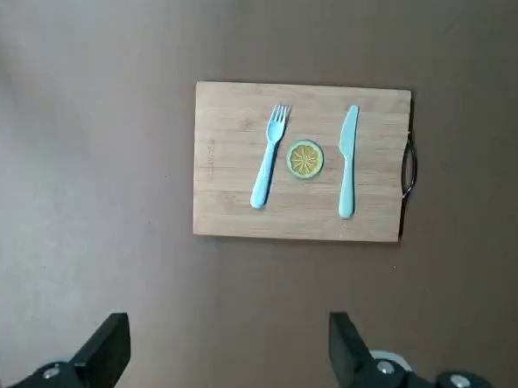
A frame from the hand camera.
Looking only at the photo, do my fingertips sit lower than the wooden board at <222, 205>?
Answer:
Yes.
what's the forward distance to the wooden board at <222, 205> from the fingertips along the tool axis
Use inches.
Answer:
15 inches ahead.
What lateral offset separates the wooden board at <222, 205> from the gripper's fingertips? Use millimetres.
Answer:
38 millimetres left or so.
